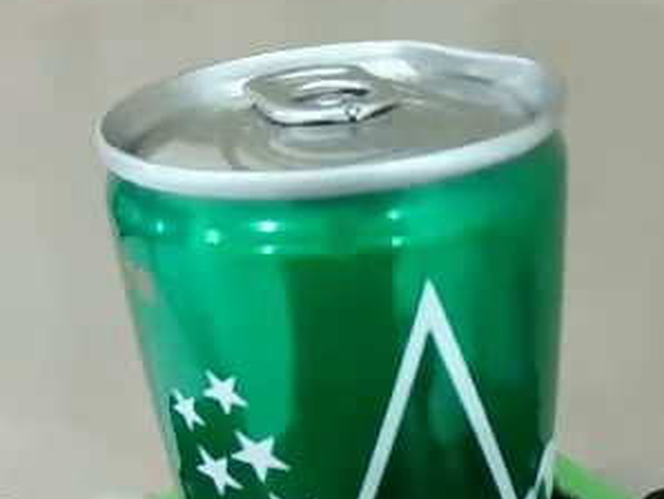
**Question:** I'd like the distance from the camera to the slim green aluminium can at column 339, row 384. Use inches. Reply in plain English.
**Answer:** From the lens, the slim green aluminium can at column 339, row 384 is about 3.1 in away.

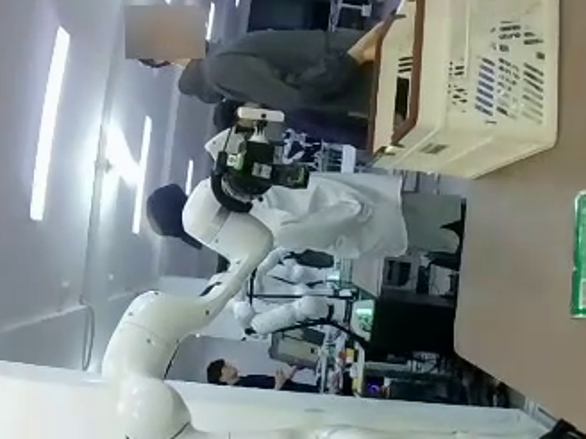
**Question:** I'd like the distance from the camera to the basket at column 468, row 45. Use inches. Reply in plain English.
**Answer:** From the lens, the basket at column 468, row 45 is about 32.1 in away.

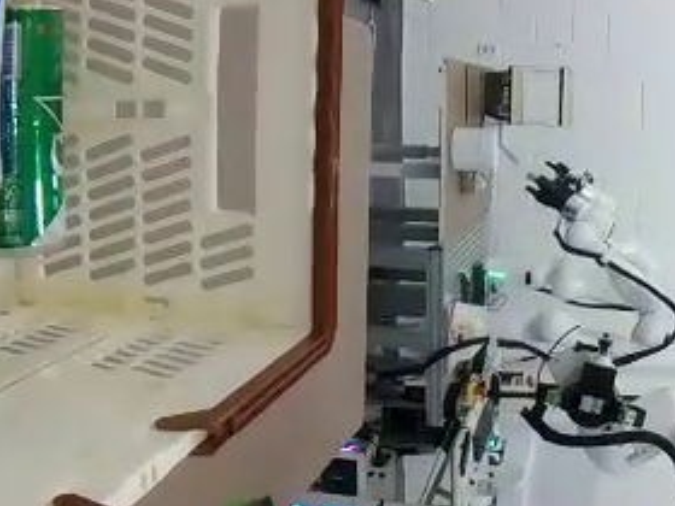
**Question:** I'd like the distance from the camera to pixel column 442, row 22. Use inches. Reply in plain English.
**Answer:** From the lens, pixel column 442, row 22 is about 190.8 in away.

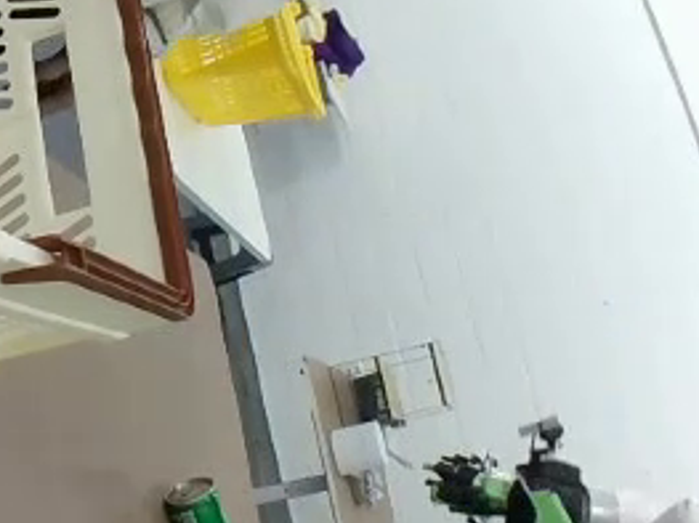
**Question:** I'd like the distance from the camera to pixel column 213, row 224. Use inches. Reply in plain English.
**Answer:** From the lens, pixel column 213, row 224 is about 59.5 in away.

